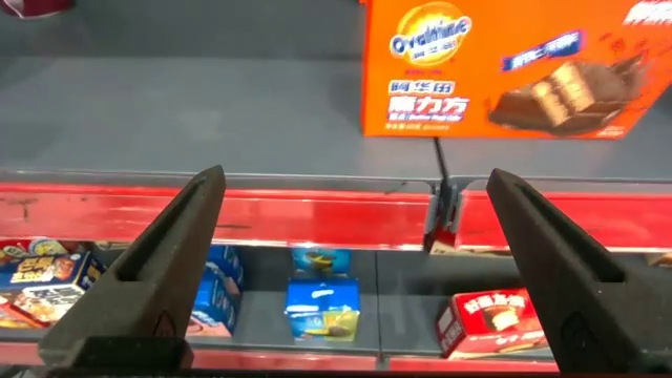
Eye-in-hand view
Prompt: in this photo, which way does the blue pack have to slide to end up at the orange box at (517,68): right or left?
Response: Right

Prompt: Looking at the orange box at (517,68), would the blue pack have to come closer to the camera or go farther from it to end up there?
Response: Closer

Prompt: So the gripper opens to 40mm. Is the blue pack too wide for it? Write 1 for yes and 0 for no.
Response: 1

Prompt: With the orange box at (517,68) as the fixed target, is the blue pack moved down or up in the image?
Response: Up

